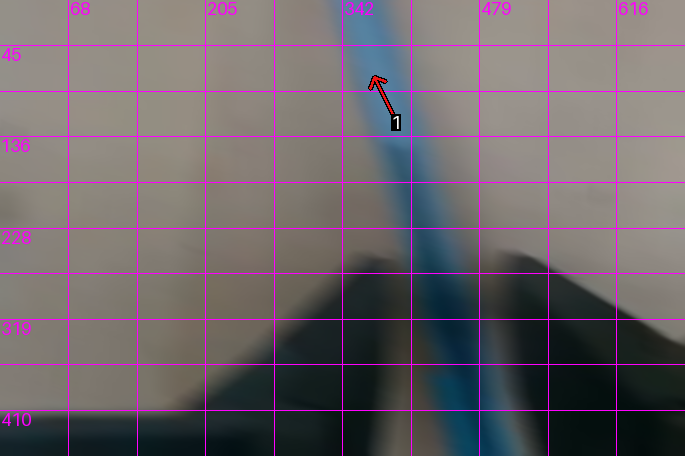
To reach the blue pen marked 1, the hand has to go left.
